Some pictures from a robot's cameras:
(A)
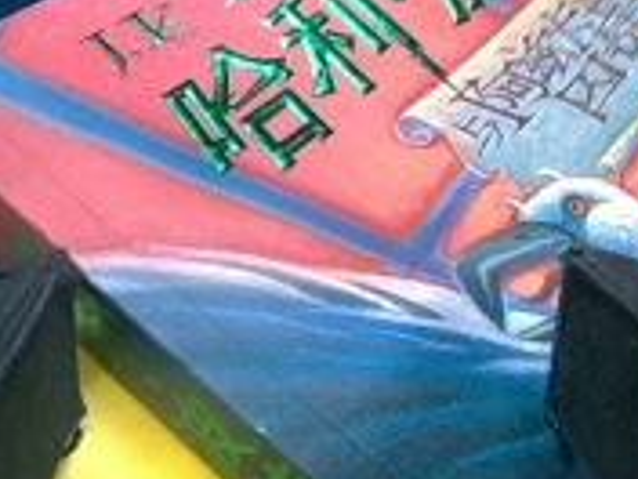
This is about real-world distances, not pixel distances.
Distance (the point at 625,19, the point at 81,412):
5.2 inches
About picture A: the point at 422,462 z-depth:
3.5 inches
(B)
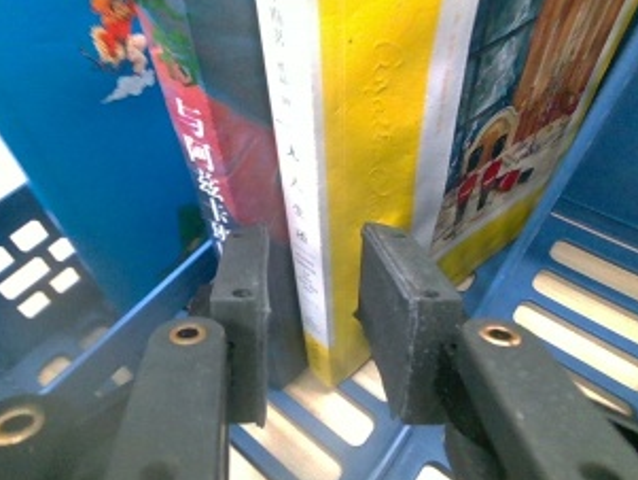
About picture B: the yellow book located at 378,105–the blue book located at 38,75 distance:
4.0 inches
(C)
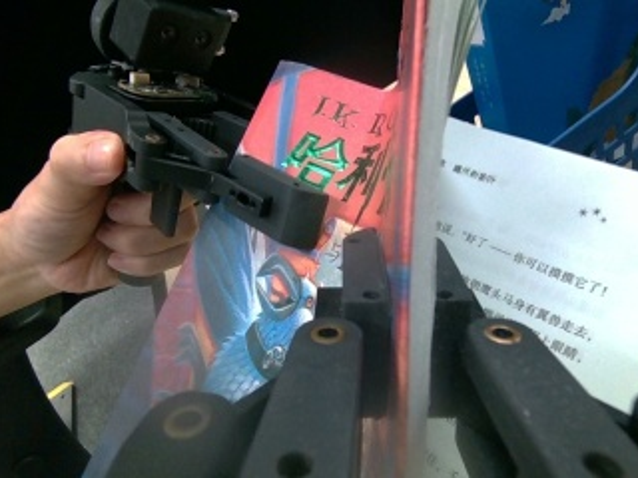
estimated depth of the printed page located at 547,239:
5.3 inches
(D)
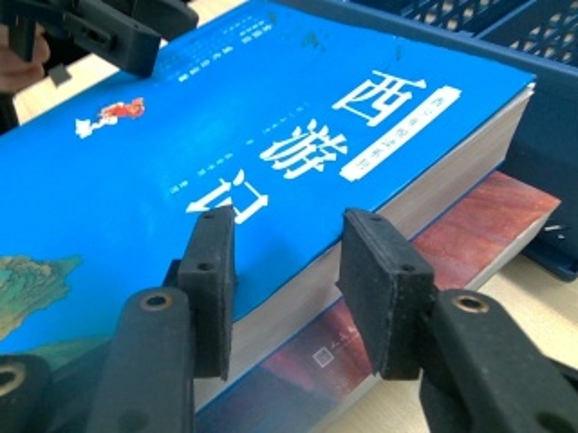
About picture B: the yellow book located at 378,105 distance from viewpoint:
4.3 inches
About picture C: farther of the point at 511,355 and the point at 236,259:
the point at 236,259
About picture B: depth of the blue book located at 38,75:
5.1 inches
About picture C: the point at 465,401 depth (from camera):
2.9 inches
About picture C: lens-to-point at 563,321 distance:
5.0 inches
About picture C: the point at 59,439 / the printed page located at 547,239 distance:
18.5 inches
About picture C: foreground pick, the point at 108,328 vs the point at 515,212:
the point at 515,212
